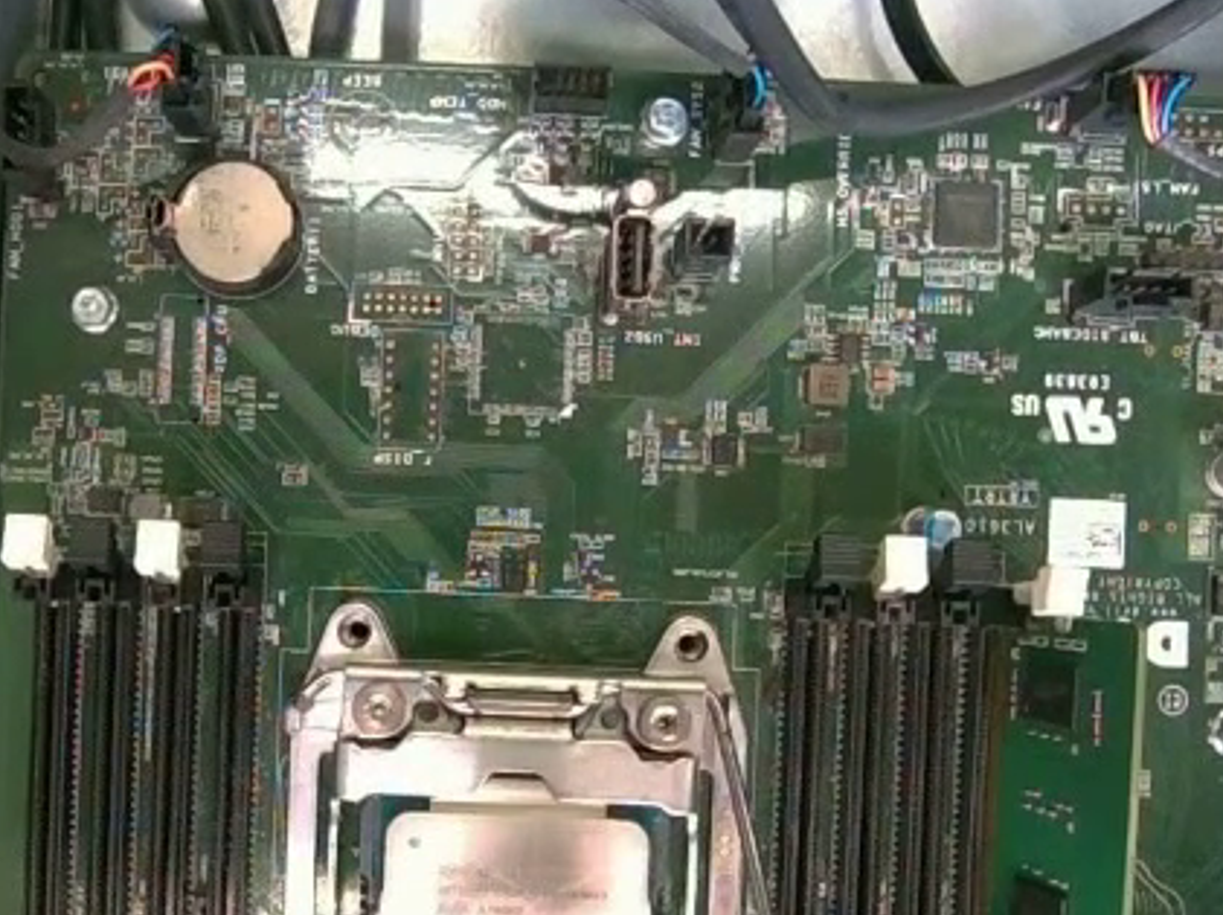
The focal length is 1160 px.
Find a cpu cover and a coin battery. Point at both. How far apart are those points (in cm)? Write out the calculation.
Cpu cover: at (315, 907), depth ≈ 19.1 cm
Coin battery: at (233, 228), depth ≈ 18.7 cm
Difference in the image plane ≈ 11.2 cm
Depth difference = 19.1 - 18.7 = 0.4 cm
Total distance = √(difference in the image plane² + depth difference²) = √(11.2² + 0.4²) = 11.2 cm
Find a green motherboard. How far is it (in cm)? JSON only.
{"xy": [504, 411], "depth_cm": 19.3}
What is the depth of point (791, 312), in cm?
19.3
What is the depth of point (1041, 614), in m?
0.174
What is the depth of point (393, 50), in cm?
20.8
